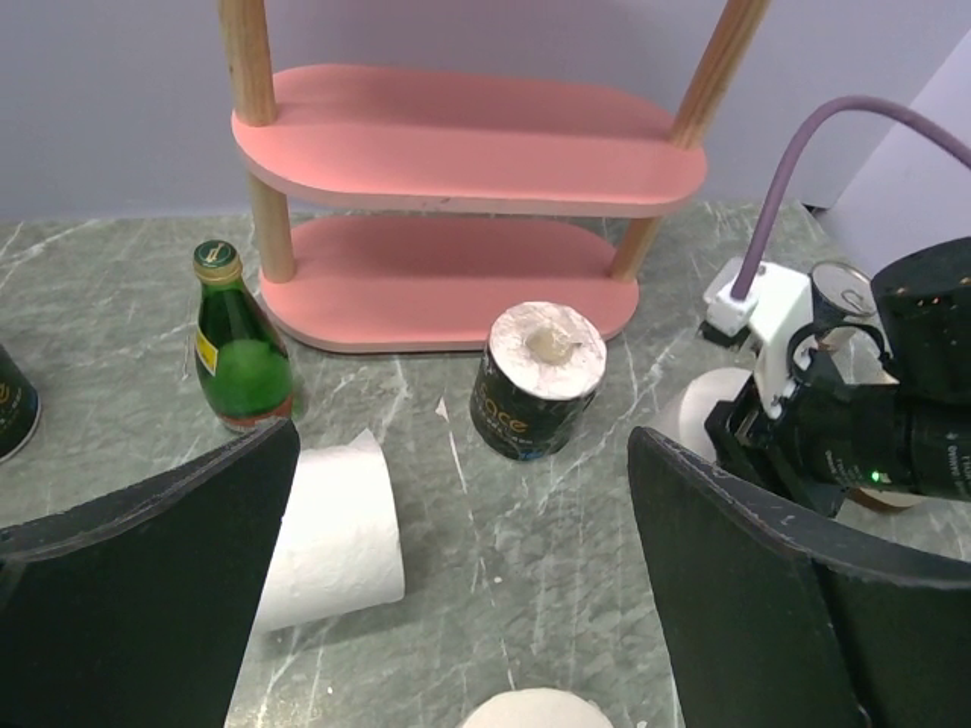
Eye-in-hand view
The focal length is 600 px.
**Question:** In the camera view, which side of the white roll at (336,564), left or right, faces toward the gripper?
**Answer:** right

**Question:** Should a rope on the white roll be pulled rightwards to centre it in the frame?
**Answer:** yes

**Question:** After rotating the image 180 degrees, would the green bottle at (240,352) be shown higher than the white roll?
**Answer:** no

